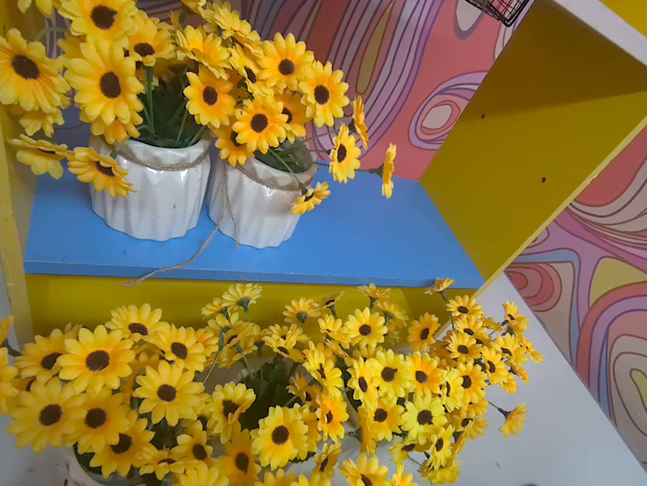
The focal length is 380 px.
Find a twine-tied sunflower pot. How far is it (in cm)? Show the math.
Pixel: (156, 212)
Edges: (149, 239), (151, 145)
Span in the image = sqrt((151 - 149)^2 + (239 - 145)^2) = 94 px
Real span ≈ 7.5 cm
Distance = focal length * real span / span in the image = 380 * 7.5 / 94 = 30.3 cm
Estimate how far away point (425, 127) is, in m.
0.80
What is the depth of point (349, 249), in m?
0.43
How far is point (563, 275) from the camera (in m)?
0.82
